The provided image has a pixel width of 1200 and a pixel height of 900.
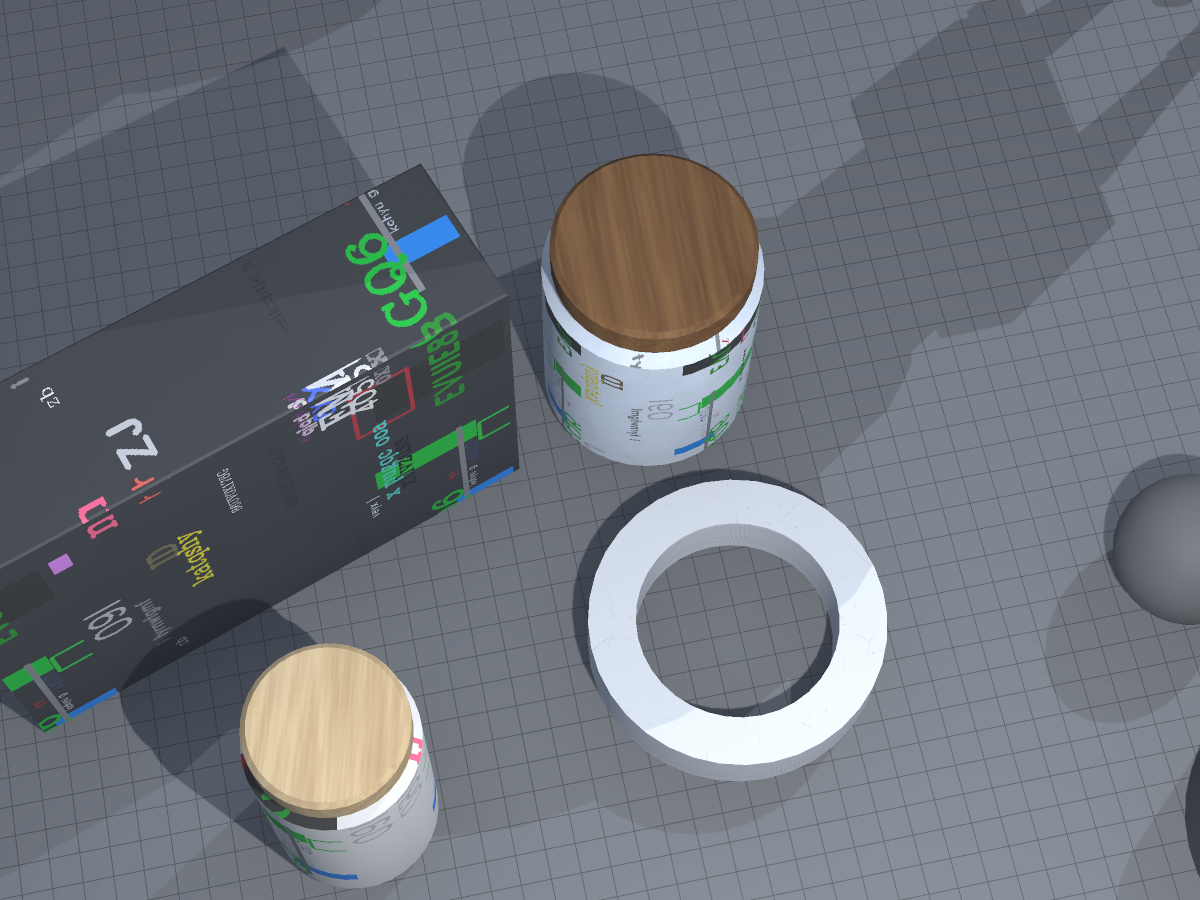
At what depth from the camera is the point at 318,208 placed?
928mm

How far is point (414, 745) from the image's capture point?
73.7 centimetres

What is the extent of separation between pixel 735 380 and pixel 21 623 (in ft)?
0.90

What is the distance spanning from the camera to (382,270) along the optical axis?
0.74 meters

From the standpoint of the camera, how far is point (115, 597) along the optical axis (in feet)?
2.53

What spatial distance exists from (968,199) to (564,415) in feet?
0.65

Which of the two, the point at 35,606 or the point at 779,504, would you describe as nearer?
the point at 35,606

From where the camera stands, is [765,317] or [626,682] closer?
[626,682]

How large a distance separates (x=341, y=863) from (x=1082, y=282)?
38.4cm

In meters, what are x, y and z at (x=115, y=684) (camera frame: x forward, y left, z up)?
(0.838, 0.181, -0.088)

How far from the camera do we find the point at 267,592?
2.772 ft

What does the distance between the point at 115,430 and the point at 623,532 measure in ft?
0.69

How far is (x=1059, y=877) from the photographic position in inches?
32.41

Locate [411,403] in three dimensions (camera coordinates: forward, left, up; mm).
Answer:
(773, 65, 16)

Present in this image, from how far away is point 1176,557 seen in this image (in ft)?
2.68

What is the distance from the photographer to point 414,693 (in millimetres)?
848

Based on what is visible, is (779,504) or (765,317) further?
(765,317)
